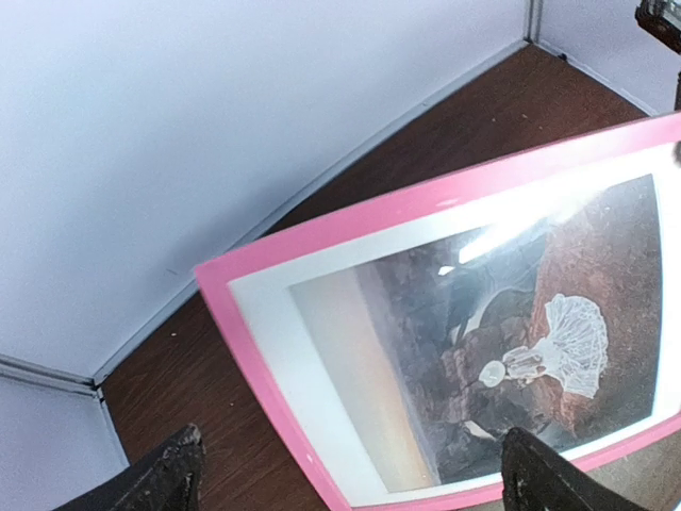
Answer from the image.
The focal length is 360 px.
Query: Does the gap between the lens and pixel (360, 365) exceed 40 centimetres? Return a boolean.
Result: false
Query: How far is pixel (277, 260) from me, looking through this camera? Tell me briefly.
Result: 27.1 centimetres, roughly.
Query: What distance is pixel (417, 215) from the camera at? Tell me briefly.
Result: 24.8 centimetres from the camera.
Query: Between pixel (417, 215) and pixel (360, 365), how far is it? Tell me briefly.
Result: Somewhere around 13.0 centimetres.
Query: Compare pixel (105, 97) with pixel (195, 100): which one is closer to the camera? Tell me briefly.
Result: Pixel (105, 97) sits closer.
